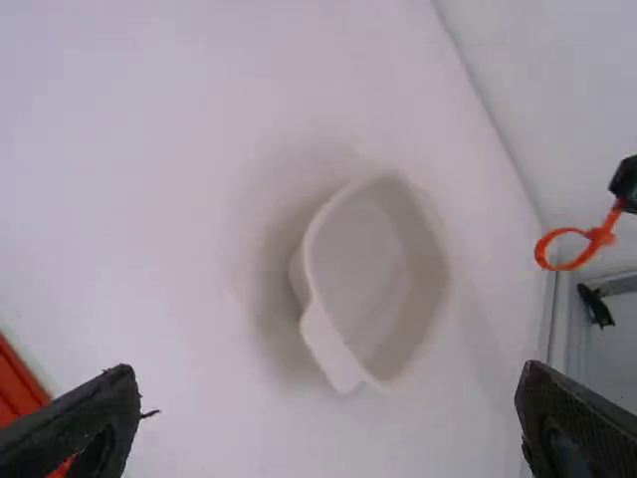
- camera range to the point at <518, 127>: 82.0 cm.
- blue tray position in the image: Not in the image.
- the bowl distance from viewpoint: 34.9 cm.
